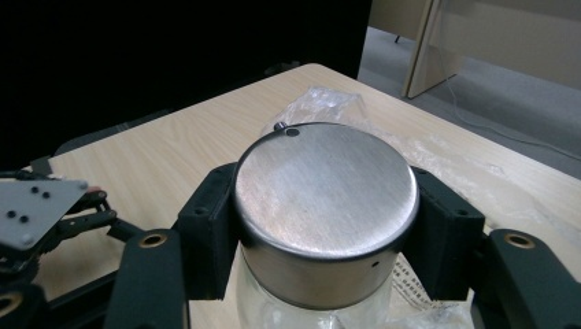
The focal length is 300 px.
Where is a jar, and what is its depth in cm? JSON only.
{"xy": [328, 199], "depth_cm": 6.7}
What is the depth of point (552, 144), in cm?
151.4
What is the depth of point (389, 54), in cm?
235.1
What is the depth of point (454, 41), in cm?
153.3
